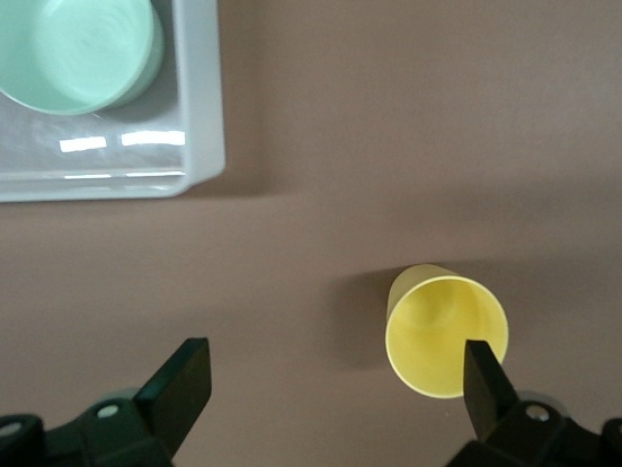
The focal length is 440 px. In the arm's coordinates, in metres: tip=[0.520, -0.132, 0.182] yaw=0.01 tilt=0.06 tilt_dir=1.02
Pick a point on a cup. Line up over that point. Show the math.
Cup: pixel (440, 308)
Going straight down, the gripper lands at: (344, 270)
Offset right in the image ≈ 0.073 m
Offset up in the image ≈ -0.029 m
Image right, in the arm's axes = (cos(yaw), sin(yaw)) = (cos(0.01), sin(0.01)) = (1.000, 0.010)
Image up, in the arm's axes = (-sin(yaw), cos(yaw)) = (-0.010, 1.000)
Move = offset right · image right + offset up · image up = 0.073 · (1.000, 0.010) + (-0.029) · (-0.010, 1.000) = (0.073, -0.028) m
New position = tip + move = (0.520, -0.132) + (0.073, -0.028) = (0.593, -0.160) m
Length of the move = √(0.073² + (-0.028)²) = 0.078 m
Lined up already (within 0.02 m)? 0.078 ≥ 0.02, so no
